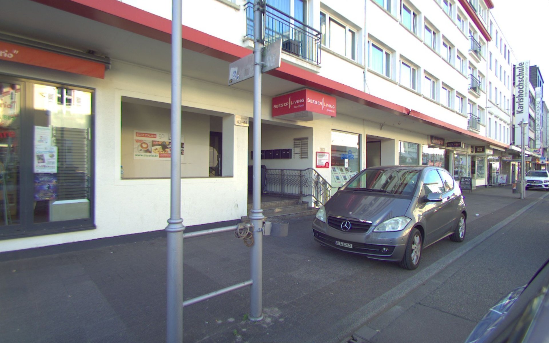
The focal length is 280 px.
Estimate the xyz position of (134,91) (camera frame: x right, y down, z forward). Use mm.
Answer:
(-2606, -1413, 5420)

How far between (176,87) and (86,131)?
12.6 ft

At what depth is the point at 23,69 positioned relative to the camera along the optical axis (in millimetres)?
4363

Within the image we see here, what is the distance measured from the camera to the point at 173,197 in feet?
19.6

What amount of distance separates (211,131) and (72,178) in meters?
6.04

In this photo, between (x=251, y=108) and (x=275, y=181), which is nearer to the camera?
(x=251, y=108)

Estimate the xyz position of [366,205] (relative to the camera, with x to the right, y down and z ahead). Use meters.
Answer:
(1.55, 0.58, 4.61)

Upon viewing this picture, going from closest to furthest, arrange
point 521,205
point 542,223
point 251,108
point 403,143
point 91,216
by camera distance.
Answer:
point 91,216 → point 251,108 → point 542,223 → point 521,205 → point 403,143

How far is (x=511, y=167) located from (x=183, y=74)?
136 ft

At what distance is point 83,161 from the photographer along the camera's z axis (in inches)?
200

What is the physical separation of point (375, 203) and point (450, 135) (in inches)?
604

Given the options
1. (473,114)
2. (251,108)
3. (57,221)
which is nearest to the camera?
(57,221)

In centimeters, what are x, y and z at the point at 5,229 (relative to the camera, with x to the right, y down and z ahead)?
(-398, 88, 426)

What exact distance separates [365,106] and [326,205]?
5047 millimetres

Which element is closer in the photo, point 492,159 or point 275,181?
point 275,181

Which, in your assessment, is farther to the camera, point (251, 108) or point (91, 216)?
point (251, 108)

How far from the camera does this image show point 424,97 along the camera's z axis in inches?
600

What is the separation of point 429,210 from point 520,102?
41.9 m

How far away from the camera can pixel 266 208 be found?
26.1ft

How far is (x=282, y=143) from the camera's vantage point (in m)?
10.1

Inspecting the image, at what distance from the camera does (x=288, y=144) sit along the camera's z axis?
390 inches

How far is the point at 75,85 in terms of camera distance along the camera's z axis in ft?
16.0

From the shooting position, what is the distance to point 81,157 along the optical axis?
5.01 m
